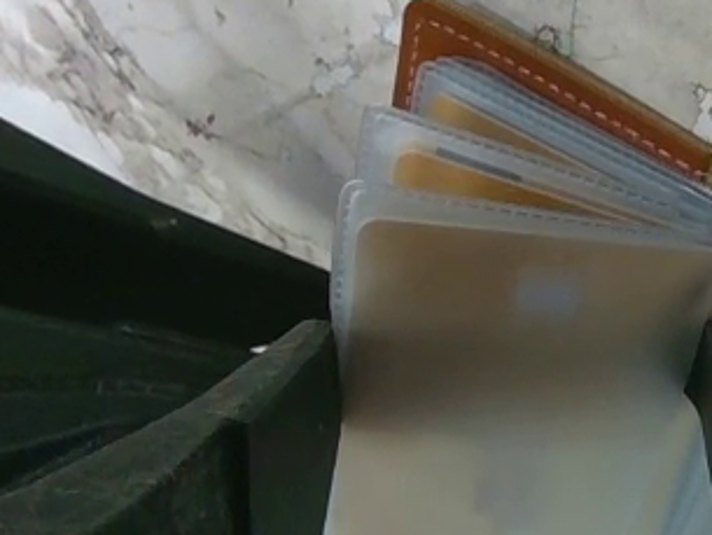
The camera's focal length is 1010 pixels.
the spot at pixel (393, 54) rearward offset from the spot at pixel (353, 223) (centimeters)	5.0
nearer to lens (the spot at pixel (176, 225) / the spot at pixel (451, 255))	spot at pixel (451, 255)
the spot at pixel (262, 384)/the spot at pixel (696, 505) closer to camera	spot at pixel (262, 384)
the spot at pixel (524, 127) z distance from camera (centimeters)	15.1
